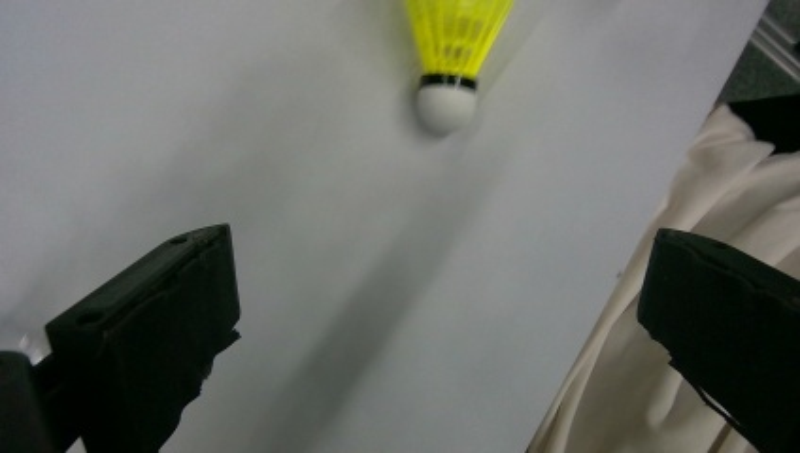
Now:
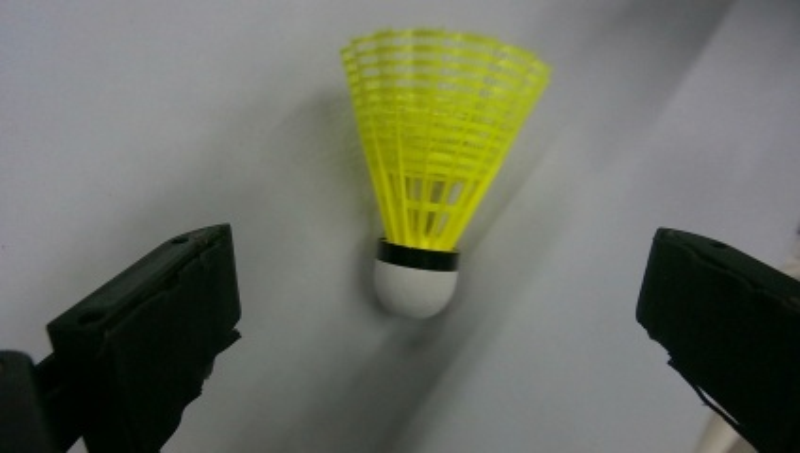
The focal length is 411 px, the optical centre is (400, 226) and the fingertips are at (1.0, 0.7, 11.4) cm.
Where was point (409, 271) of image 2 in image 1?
[444, 90]
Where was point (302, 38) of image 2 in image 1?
out of view
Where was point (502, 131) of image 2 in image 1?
out of view
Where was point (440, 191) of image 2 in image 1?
[465, 31]
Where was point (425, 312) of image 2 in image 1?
[455, 124]
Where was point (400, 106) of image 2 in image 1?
out of view
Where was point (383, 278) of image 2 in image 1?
[425, 100]
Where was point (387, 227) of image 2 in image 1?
[428, 64]
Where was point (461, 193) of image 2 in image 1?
[479, 33]
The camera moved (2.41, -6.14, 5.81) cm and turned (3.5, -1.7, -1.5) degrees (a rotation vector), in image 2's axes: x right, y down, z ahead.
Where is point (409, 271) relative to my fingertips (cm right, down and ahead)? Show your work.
In image 1: (444, 90)
Lens distortion: small
Corrected for the turn = (444, 90) rotated by (-3.5, 1.7, 1.5) degrees = (459, 118)
Disparity in y = 118 − 271 = -153 px
Pixels from centre = 118 − 226 = -108 px
Depth = (focal length × move down − pixels from centre × move ahead) ÷ disparity = (411 × (-6.14) − (-108) × 5.81) ÷ (-153) = (-2523.54 − (-627.48)) ÷ (-153) = -1896.06 ÷ (-153) = 12.4 cm
Right of the camera = (x − centre x) × depth ÷ focal length = (409 − 400) × 12.4 ÷ 411 = 0.3 cm
Down from the camera = (y − centre y) × depth ÷ focal length = (271 − 226) × 12.4 ÷ 411 = 1.4 cm
Offset = (right, down, depth) − fingertips = (0.3, 1.4, 12.4) − (1.0, 0.7, 11.4) = (-0.7, 0.7, 1.0) cm
Between the fingers? maybe
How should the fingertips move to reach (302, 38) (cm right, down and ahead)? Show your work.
In image 1: out of view, so can't triangulate
Depth ≈ 15.9 cm
Right of the camera = (x − centre x) × depth ÷ focal length = (302 − 400) × 15.9 ÷ 411 = -3.8 cm
Down from the camera = (y − centre y) × depth ÷ focal length = (38 − 226) × 15.9 ÷ 411 = -7.3 cm
Offset = (right, down, depth) − fingertips = (-3.8, -7.3, 15.9) − (1.0, 0.7, 11.4) = (-4.8, -8.0, 4.5) cm
Between the fingers? no
